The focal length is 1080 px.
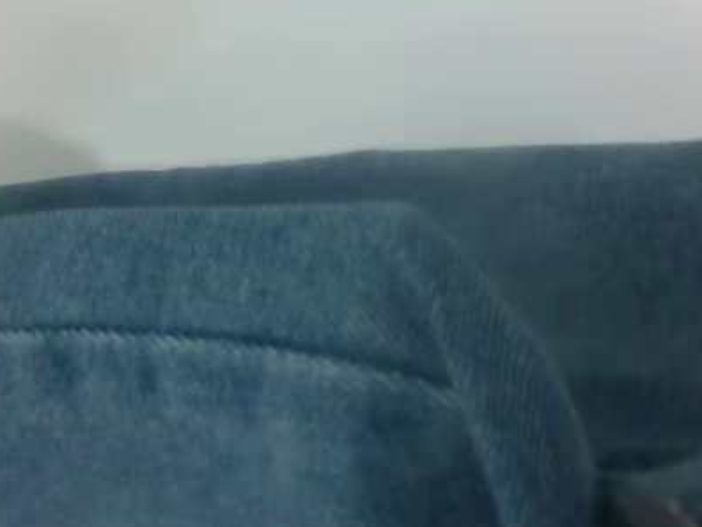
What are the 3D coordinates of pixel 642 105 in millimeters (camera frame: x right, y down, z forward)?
(85, -46, 325)

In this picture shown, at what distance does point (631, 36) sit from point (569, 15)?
0.97 inches

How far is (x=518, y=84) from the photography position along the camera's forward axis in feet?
1.160

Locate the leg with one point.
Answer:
(204, 448)

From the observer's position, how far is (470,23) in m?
0.374

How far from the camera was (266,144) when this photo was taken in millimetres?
403

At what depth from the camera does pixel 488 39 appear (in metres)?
0.368

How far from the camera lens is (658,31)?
0.333 meters

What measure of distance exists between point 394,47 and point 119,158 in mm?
129

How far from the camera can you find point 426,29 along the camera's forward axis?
38.4 cm

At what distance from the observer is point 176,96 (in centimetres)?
44.2

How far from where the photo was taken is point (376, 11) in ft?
1.312

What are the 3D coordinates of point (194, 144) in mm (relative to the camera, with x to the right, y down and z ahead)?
(-62, -47, 425)

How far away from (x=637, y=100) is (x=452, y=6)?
0.278 ft
